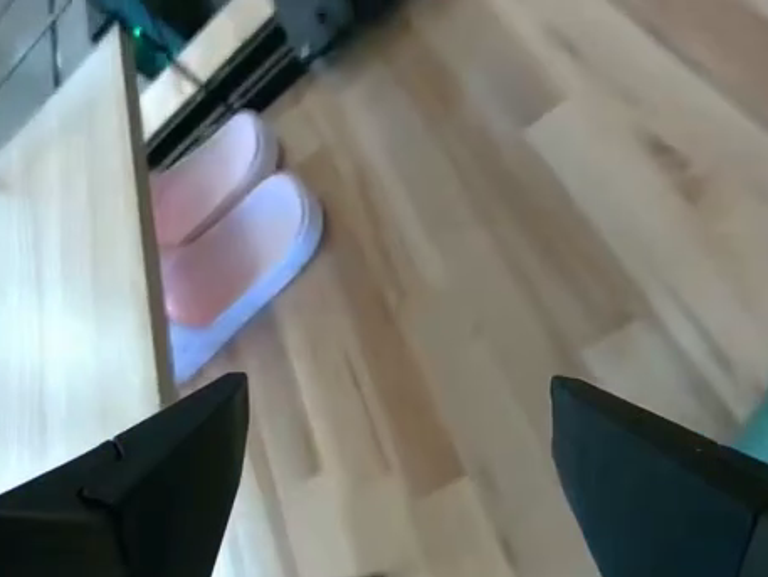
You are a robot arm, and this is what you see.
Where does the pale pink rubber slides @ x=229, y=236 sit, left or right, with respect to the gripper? Left.
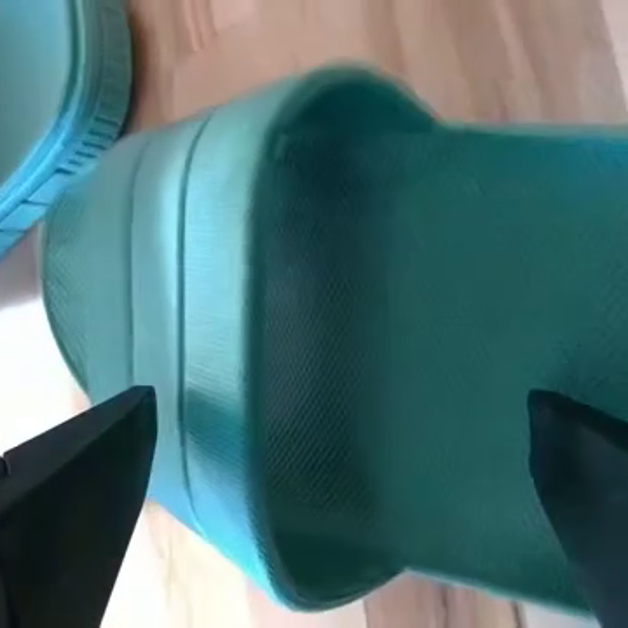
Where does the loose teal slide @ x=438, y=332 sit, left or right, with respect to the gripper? Right.
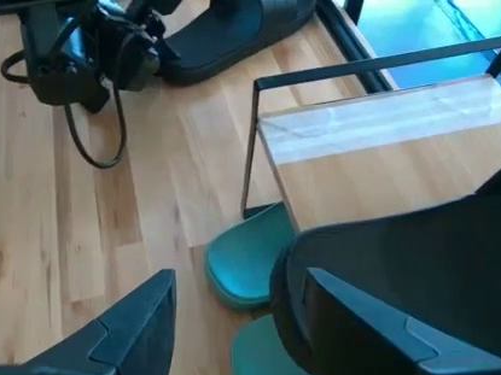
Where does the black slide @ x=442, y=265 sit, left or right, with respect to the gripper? Right.
